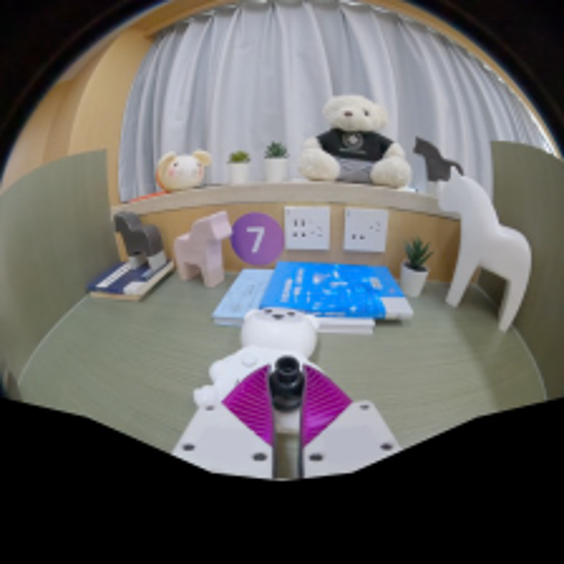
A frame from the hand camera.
Input: distance from camera to the surface at (162, 285)?
A) 811 millimetres
B) 453 millimetres
Output: B
Input: So how far away from us is the surface at (376, 363) in this picture?
A) 381 millimetres
B) 248 millimetres
C) 584 millimetres
Output: B
Input: Tell me the distance from the viewpoint to the surface at (265, 107).
A) 705 millimetres
B) 98 millimetres
C) 189 millimetres
D) 365 millimetres
Output: A
Input: Give the depth of the surface at (248, 117) relative to the camera.
A) 344 millimetres
B) 735 millimetres
Output: B
Input: What distance separates the surface at (373, 298) from the camera?
A) 189 millimetres
B) 331 millimetres
Output: B
Input: What's the camera depth reading for the surface at (225, 149)?
A) 387 millimetres
B) 202 millimetres
C) 1430 millimetres
D) 744 millimetres
Output: D
Input: I'd like to know the distance between the surface at (373, 298) and the surface at (376, 363).
A) 117 millimetres
B) 217 millimetres
Output: A
Input: distance from the surface at (162, 285) to the surface at (248, 117)?
A) 534 millimetres
B) 775 millimetres
Output: B
